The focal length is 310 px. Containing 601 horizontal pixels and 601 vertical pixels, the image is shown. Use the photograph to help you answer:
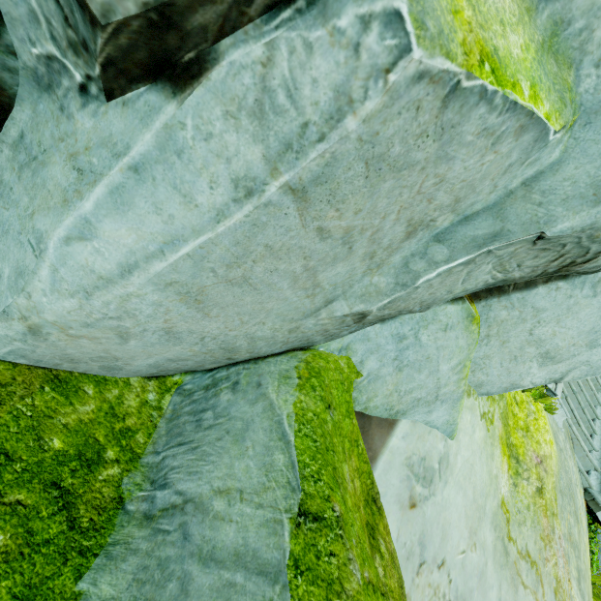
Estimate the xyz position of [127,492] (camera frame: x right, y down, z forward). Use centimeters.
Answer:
(-76, 84, 136)

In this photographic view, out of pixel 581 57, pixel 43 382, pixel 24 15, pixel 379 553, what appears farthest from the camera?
pixel 379 553

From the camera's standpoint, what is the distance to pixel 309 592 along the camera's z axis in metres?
0.97

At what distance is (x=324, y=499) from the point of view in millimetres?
1197

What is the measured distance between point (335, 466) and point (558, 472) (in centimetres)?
410

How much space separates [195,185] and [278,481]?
3.59ft

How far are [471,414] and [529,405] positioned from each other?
1872 mm

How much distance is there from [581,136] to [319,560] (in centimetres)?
174

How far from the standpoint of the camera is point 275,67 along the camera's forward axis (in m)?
0.76

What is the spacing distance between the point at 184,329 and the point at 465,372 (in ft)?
6.15

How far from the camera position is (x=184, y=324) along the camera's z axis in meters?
1.25

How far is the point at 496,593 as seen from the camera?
7.88ft

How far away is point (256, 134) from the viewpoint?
0.82 meters

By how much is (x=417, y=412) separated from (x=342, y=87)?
205 centimetres

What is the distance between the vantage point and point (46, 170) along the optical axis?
38.0 inches

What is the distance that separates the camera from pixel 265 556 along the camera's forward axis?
1019mm

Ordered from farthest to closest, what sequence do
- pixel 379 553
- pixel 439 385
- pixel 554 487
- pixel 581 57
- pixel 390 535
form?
1. pixel 554 487
2. pixel 439 385
3. pixel 390 535
4. pixel 379 553
5. pixel 581 57

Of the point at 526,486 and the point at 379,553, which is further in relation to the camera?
the point at 526,486

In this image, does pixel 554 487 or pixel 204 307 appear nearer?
pixel 204 307

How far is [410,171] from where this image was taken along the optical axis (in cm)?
95

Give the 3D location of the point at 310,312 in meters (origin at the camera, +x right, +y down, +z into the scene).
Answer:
(0.04, 0.05, 1.44)

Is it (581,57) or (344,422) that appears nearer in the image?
(581,57)

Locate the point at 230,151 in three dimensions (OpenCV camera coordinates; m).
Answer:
(-0.19, -0.40, 0.84)
